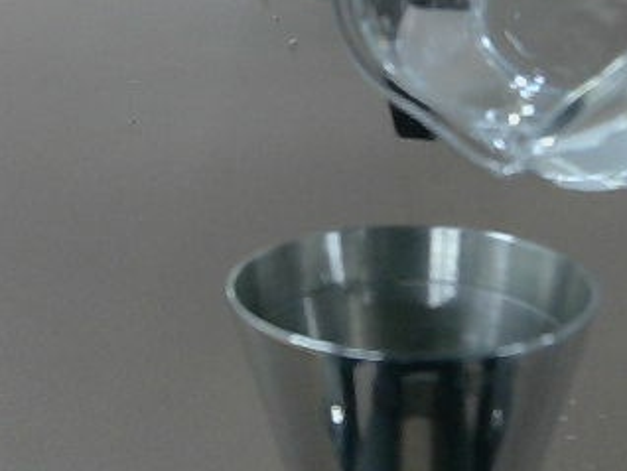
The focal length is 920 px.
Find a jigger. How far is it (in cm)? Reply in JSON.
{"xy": [377, 426], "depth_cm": 10.4}
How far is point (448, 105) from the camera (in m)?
0.148
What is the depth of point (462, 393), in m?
0.103
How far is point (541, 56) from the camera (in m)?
0.146
